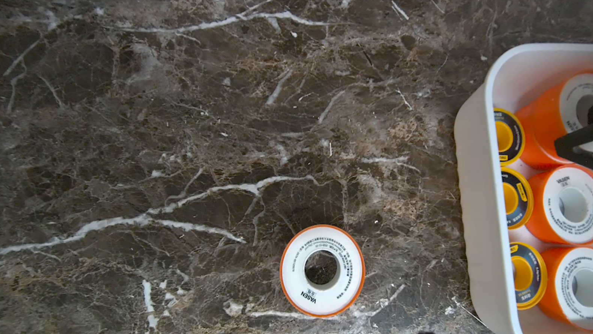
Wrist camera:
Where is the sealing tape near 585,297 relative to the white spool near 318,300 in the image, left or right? right
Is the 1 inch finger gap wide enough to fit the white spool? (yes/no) No.
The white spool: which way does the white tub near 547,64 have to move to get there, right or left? left
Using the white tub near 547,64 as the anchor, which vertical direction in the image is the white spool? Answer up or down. down
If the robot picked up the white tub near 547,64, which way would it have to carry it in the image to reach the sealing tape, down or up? down
